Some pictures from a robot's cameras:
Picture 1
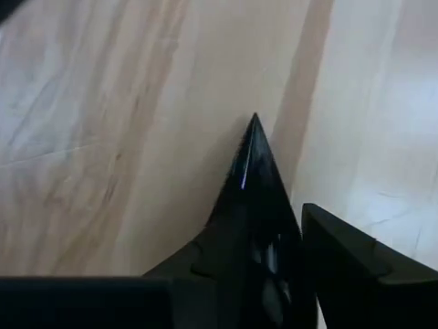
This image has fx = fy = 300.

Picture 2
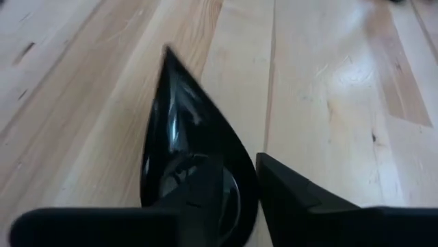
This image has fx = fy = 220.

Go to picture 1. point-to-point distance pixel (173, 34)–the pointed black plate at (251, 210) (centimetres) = 6.7
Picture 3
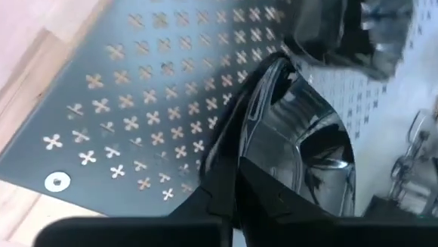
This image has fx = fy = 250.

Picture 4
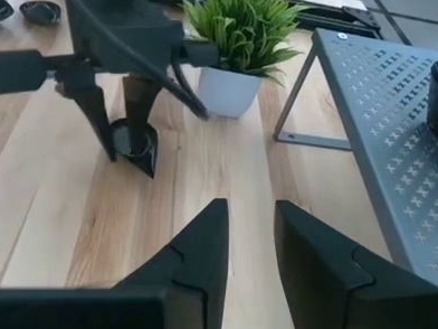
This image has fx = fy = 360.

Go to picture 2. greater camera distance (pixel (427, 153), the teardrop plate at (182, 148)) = pixel (427, 153)
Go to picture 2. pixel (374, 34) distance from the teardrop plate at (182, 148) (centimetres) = 20.5
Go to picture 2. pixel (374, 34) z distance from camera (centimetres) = 19.7
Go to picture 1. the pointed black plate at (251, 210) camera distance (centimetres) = 10.1
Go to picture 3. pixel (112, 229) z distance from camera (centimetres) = 3.5
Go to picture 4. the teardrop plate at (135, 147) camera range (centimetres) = 34.4
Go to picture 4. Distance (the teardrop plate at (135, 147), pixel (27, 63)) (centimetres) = 12.1
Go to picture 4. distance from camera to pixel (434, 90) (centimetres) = 25.0
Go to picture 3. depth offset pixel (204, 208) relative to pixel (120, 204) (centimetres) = -6.1
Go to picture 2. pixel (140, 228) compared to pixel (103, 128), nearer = pixel (140, 228)
